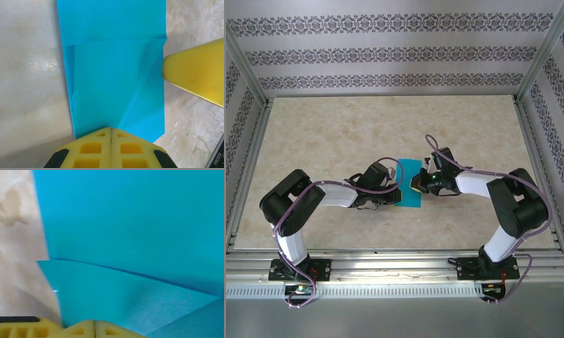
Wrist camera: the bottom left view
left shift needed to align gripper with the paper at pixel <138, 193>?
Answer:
no
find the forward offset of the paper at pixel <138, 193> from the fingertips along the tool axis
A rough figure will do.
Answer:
~2 cm
